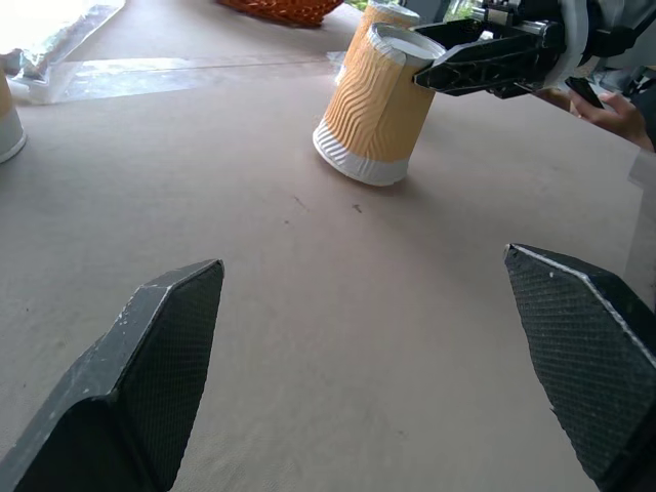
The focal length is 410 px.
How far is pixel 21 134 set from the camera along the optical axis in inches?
8.03

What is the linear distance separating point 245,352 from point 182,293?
81 mm

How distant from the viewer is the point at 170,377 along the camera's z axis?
7.0 cm

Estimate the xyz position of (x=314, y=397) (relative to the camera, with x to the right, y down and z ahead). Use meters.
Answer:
(-0.005, 0.054, 0.148)

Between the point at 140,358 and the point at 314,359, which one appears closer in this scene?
the point at 140,358

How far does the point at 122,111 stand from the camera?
0.842ft

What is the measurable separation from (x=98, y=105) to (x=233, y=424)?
223 mm

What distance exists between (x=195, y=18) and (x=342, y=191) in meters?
0.330

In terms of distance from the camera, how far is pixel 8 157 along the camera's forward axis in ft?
0.630

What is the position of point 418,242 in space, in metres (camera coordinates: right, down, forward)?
(0.055, -0.004, 0.248)

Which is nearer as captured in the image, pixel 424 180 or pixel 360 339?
pixel 360 339

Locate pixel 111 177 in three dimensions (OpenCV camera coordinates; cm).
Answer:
(-11.0, -3.6, 20.4)

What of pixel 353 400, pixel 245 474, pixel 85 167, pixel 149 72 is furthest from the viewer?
pixel 149 72

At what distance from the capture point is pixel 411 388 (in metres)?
0.164

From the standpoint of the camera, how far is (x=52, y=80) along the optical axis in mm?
252

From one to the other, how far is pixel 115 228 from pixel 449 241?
19.1cm

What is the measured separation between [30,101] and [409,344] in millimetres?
249

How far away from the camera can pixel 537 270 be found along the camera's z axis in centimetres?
8.9

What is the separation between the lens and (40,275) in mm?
149

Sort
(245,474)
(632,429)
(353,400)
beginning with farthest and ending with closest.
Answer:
(353,400) → (245,474) → (632,429)

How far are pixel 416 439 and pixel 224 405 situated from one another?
0.070 m

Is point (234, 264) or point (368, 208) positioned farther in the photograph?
point (368, 208)

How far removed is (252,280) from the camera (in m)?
0.183
